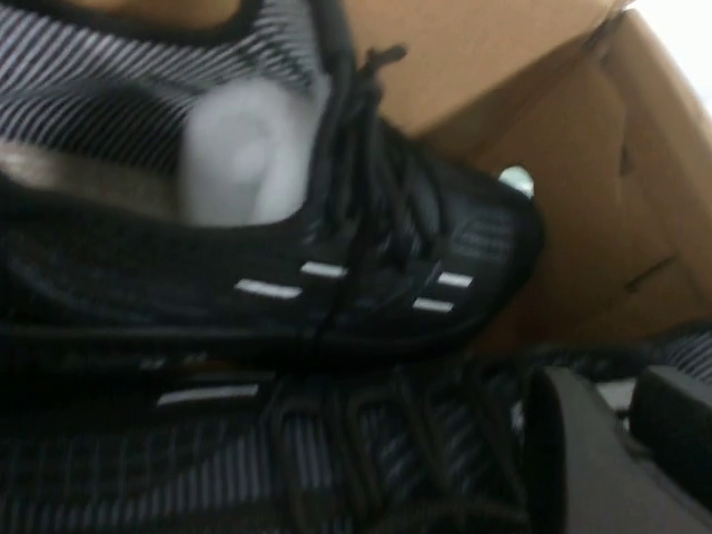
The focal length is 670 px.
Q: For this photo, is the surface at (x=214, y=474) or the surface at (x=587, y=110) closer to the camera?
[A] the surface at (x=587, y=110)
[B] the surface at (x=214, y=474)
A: [B]
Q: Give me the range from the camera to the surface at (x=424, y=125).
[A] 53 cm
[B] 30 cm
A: [B]
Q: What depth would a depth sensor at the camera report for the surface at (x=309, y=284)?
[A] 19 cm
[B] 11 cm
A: [A]
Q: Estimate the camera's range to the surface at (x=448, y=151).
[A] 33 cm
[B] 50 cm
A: [A]
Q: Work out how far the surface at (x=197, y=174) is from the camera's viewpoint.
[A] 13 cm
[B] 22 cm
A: [B]
